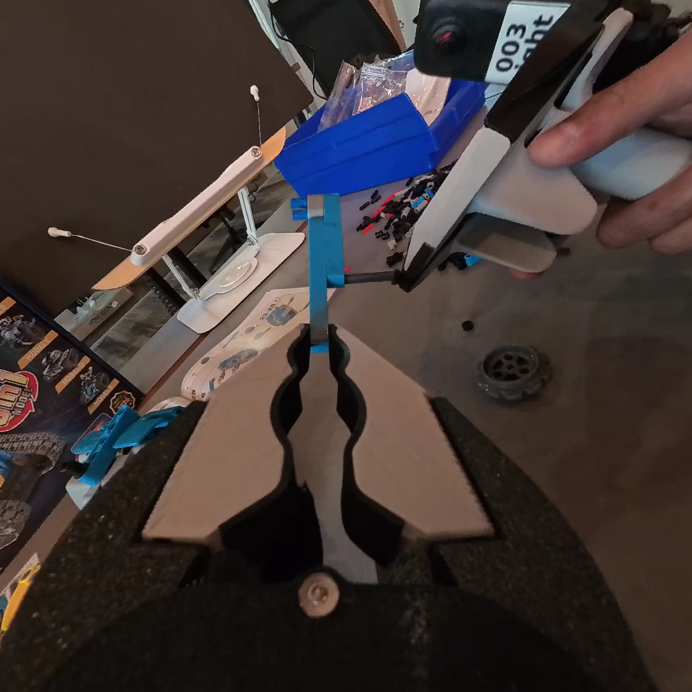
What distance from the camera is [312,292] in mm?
158

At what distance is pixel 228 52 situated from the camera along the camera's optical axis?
0.46 metres

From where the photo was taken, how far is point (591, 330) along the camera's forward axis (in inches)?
8.83

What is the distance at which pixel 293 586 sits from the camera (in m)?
0.05

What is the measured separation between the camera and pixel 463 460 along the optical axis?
0.08 metres

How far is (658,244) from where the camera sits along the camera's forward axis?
7.32 inches

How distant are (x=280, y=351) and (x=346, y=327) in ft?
0.77

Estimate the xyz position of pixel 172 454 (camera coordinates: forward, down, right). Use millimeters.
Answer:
(75, 24, -39)

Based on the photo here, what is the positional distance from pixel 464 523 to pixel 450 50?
26.1cm

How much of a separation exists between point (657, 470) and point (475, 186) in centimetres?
14.5

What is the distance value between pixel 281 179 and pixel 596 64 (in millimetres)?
4042

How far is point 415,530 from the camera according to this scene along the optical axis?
64 millimetres

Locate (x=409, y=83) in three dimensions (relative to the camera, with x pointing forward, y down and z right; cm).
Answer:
(50.1, -34.6, 8.1)

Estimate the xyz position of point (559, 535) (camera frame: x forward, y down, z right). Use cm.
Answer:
(6.4, 3.4, 3.7)

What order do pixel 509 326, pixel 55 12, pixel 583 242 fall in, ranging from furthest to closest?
1. pixel 55 12
2. pixel 583 242
3. pixel 509 326

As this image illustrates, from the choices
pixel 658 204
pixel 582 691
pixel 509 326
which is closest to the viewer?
pixel 582 691

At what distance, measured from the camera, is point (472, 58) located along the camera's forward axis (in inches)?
8.80

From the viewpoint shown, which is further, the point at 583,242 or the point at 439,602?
the point at 583,242

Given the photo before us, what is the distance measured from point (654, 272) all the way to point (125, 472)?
0.29 m

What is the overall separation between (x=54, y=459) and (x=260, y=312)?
0.28 meters

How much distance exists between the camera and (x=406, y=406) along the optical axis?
0.09 meters

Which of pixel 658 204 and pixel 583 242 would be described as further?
pixel 583 242

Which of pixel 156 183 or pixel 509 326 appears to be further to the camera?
pixel 156 183
